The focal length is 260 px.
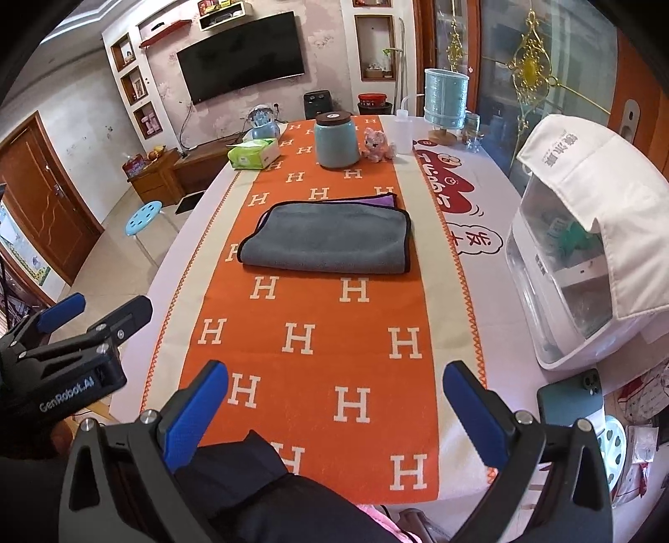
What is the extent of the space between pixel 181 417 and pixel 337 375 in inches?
10.53

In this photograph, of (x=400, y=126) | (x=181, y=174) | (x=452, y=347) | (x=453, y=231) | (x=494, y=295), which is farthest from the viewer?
(x=181, y=174)

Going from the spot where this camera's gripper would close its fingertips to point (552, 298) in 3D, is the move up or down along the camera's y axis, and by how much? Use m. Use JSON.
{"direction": "up", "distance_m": 0.023}

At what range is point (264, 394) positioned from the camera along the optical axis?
315mm

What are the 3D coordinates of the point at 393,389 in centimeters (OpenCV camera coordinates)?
(7.3, 12.9, 30.3)

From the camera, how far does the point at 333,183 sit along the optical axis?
581 millimetres

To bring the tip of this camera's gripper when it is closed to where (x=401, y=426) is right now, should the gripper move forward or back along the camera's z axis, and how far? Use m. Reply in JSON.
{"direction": "forward", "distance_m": 0.144}

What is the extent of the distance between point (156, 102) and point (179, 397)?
9.603ft

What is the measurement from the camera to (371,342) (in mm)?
344

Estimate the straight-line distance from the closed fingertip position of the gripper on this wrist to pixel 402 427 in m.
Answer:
0.212

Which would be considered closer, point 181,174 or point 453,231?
point 453,231

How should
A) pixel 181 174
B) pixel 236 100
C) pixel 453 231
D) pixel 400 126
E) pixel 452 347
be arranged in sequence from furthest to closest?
1. pixel 181 174
2. pixel 236 100
3. pixel 400 126
4. pixel 453 231
5. pixel 452 347

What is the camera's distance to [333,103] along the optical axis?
180.1 cm

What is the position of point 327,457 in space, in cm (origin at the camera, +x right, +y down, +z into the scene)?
(-1.0, 20.5, 26.1)

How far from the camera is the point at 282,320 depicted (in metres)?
0.379

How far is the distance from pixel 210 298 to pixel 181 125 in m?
2.591

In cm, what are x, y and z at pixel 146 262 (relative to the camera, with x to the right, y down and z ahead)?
(-156.0, -20.6, 167.5)

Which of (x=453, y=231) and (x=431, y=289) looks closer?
(x=431, y=289)

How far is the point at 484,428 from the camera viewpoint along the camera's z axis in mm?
71

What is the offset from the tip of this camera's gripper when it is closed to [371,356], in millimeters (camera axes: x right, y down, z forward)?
(47, 56, 203)

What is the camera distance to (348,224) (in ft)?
1.536

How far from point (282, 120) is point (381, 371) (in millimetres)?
2383

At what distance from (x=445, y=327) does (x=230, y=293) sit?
13.92 inches

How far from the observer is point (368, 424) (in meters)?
0.280

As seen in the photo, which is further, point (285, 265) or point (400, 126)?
point (400, 126)

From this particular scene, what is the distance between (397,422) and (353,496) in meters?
0.109

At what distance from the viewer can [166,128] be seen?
1.798 meters
